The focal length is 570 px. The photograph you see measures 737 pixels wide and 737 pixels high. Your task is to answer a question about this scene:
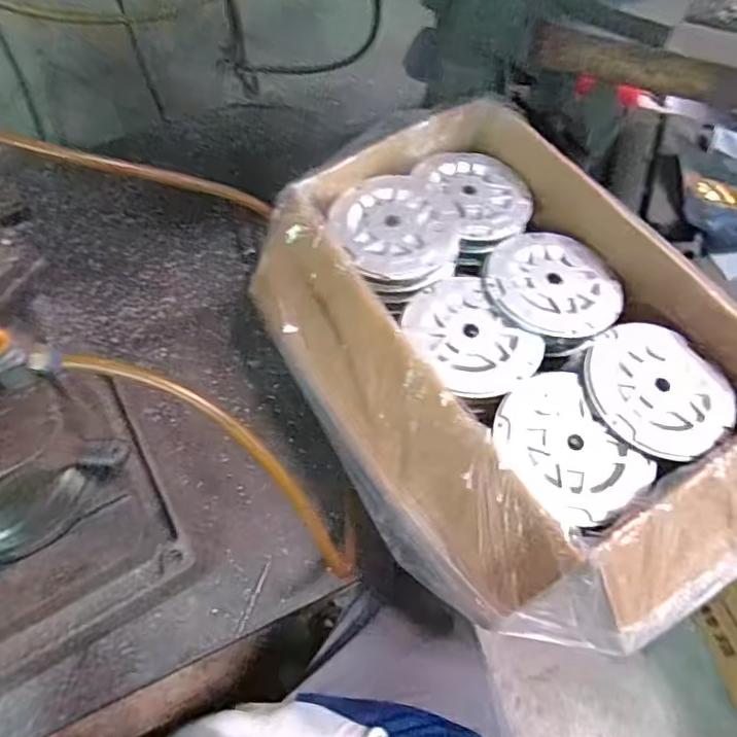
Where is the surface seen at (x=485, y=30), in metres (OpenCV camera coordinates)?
(0.136, -0.392, 0.666)

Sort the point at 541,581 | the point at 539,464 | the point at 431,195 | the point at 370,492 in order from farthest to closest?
1. the point at 431,195
2. the point at 370,492
3. the point at 539,464
4. the point at 541,581

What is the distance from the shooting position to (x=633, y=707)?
1128mm

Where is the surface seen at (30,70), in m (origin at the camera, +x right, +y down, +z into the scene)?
(-0.534, -0.471, 0.907)

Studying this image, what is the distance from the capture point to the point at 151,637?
0.591 meters

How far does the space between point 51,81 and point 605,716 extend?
1524 mm

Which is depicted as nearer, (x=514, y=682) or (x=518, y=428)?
(x=518, y=428)

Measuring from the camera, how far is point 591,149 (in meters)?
0.738

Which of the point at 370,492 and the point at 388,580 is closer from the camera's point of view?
the point at 370,492

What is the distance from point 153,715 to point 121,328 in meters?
0.562

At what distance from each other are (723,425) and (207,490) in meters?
0.539

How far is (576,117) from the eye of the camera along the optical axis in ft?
2.373

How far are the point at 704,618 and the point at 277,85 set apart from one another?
127.7 centimetres

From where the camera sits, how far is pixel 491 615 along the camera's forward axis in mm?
465

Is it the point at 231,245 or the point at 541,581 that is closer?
the point at 541,581

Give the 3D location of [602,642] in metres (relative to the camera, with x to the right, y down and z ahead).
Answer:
(0.189, 0.221, 0.464)

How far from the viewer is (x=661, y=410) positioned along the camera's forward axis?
510 mm

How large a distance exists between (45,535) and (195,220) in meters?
0.477

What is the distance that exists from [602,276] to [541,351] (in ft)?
0.396

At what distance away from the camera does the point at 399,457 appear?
0.516 meters

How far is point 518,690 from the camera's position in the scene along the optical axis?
1120mm

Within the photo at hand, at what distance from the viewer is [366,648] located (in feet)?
1.967

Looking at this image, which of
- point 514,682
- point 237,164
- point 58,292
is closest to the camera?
point 58,292
